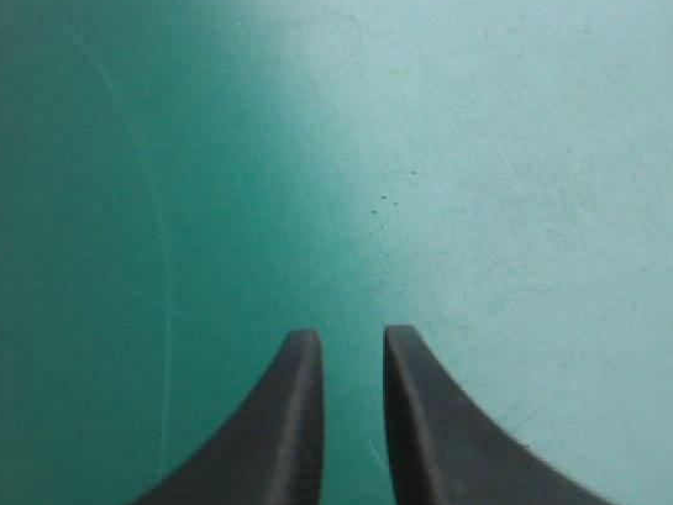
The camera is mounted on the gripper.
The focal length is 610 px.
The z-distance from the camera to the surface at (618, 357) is 37.6 cm.
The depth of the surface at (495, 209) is 42.8 cm.
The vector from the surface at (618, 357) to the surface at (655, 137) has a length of 15.9 cm.
